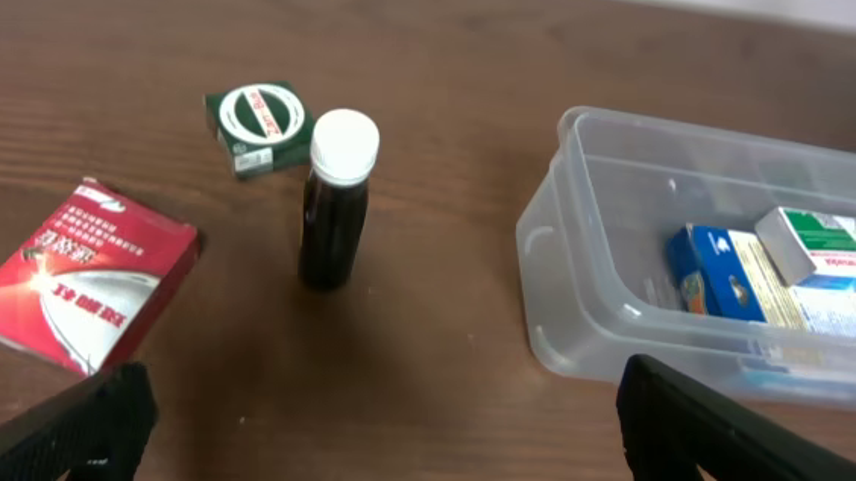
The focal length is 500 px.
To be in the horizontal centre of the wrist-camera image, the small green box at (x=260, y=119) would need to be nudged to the right.
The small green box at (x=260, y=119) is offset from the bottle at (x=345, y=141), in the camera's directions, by 0.064 m left, 0.031 m up and 0.116 m forward.
